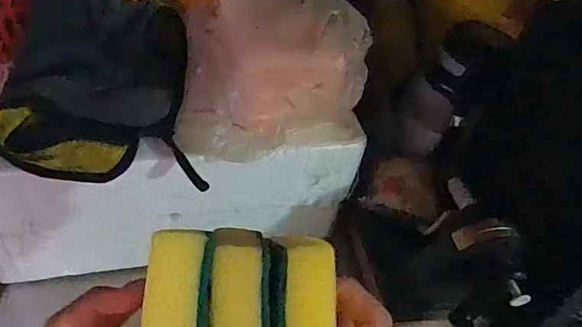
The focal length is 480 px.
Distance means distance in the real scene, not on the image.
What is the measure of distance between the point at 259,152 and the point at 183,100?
8.5 centimetres

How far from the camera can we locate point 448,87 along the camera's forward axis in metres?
0.541

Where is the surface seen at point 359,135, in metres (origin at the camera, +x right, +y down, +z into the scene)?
(0.060, -0.025, 0.443)

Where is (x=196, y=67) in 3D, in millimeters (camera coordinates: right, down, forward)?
(-84, -85, 418)

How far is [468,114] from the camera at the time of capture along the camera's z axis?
52.6 centimetres

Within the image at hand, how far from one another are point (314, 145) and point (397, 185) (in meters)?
0.143

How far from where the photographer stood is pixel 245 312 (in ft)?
0.713

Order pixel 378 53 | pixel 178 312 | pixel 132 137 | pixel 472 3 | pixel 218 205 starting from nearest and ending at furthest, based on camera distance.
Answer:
pixel 178 312 < pixel 132 137 < pixel 218 205 < pixel 472 3 < pixel 378 53

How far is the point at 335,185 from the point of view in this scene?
46.7 cm

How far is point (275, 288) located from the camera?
0.222 m

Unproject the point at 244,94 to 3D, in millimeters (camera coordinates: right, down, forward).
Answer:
(-37, -54, 376)

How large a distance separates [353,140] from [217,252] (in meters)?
0.249

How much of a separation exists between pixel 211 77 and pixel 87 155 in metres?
0.120

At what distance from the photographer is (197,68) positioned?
41.6 cm

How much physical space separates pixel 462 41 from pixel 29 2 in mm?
423

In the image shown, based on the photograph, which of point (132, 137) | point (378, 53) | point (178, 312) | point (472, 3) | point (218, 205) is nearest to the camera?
point (178, 312)

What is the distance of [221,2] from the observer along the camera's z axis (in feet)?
1.413

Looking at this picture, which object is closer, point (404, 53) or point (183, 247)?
point (183, 247)

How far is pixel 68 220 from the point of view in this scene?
16.02 inches

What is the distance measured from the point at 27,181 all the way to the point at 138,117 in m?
0.103

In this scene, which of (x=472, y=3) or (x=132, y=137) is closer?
(x=132, y=137)

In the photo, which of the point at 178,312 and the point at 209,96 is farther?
the point at 209,96

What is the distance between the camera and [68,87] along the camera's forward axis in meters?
0.377
